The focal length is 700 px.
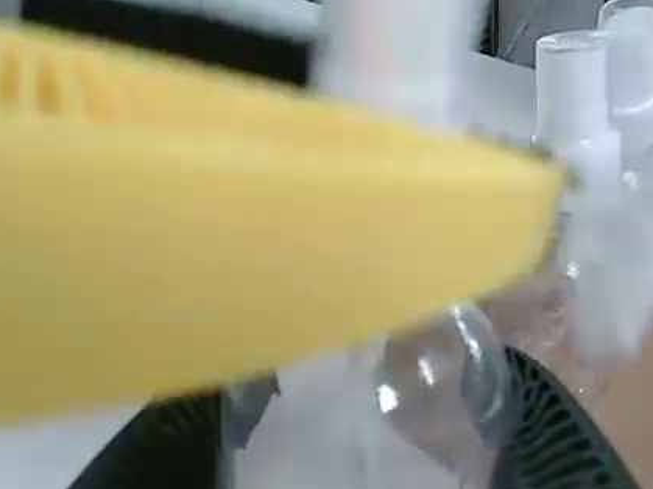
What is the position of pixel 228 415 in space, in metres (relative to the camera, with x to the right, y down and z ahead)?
(-0.015, 0.026, 0.109)

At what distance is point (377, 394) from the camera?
10.5 cm

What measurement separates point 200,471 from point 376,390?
0.027 meters

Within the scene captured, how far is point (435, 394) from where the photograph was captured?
105 millimetres

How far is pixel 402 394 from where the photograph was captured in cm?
10.5

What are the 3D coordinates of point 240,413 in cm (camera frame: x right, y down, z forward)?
(-1.3, 2.6, 10.8)

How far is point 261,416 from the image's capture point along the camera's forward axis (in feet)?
0.350

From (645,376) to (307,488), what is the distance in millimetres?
237

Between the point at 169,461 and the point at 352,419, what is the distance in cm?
2.7

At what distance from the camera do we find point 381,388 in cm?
10.5

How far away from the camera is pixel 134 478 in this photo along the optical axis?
93mm

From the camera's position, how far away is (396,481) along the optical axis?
0.106 metres

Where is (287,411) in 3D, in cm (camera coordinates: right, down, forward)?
(-0.6, 2.5, 10.6)

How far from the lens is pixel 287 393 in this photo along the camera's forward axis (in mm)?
105

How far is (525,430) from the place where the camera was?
10.2cm
